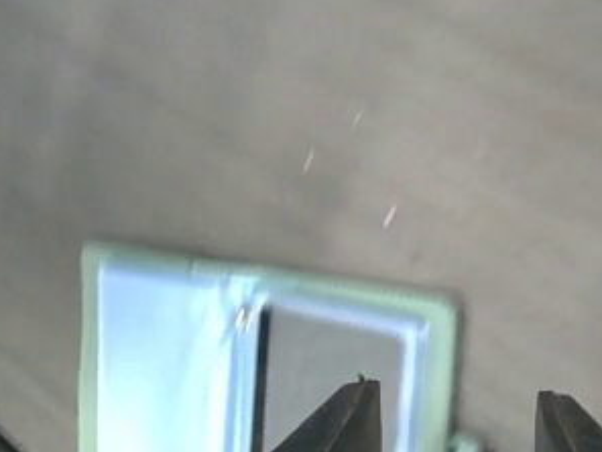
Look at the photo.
[INFO] depth of point (578, 92): 0.232 m
[INFO] depth margin point (78, 426) over point (391, 391): 0.093 m
[INFO] point (346, 204) z distance from camera: 0.280 m
[INFO] depth reading for point (407, 290): 0.267 m
[INFO] camera range to point (419, 302): 0.263 m
[INFO] distance camera to point (413, 393): 0.261 m
